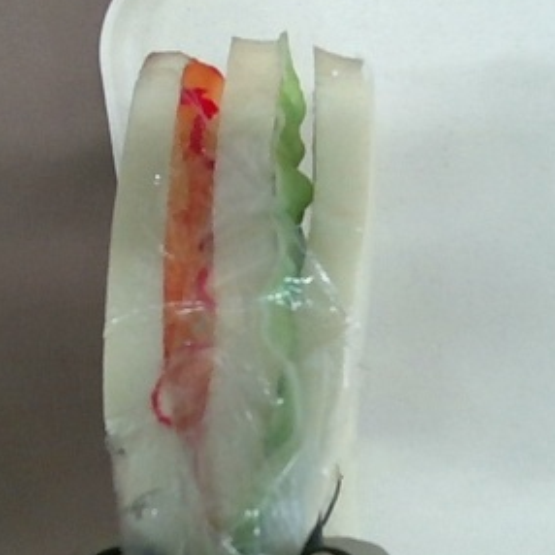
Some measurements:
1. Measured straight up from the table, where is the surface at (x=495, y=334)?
~0.0 cm
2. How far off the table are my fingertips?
~12.3 cm
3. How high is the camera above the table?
~26.0 cm
